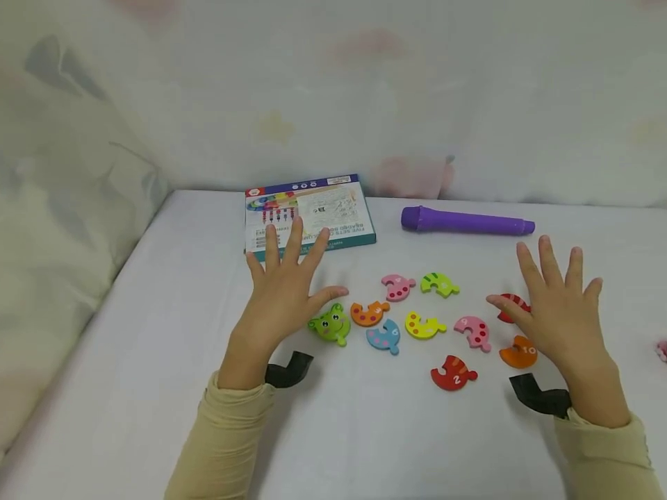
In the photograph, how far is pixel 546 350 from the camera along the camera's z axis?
32.1 centimetres

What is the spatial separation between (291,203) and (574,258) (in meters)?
0.466

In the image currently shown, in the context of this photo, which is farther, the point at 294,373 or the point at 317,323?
the point at 317,323

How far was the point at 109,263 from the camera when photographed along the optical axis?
60.2 centimetres

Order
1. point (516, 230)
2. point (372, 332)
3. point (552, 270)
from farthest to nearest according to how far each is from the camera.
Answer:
point (516, 230) → point (372, 332) → point (552, 270)

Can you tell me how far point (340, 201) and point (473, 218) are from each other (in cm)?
24.4

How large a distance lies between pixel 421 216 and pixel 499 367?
0.291m

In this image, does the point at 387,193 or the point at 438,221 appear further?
the point at 387,193

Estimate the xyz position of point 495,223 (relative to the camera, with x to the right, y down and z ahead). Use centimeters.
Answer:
(28.7, -5.3, 55.3)

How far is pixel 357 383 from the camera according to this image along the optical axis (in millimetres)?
449

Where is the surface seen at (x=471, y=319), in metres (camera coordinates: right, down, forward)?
(0.211, 0.119, 0.479)

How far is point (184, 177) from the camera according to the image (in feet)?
2.250

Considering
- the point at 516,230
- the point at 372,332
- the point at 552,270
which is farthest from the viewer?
the point at 516,230

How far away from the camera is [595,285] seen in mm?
365

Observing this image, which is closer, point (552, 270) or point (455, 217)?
point (552, 270)

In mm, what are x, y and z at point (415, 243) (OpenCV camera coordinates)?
(147, -12, 571)

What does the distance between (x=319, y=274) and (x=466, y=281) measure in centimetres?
25.1

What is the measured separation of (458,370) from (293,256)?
0.929 ft

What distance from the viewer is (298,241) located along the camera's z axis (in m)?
0.419

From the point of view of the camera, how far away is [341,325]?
496mm

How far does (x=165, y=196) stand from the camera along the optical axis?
28.33 inches

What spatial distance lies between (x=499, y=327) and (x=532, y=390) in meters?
0.137

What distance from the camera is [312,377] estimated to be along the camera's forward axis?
0.458m
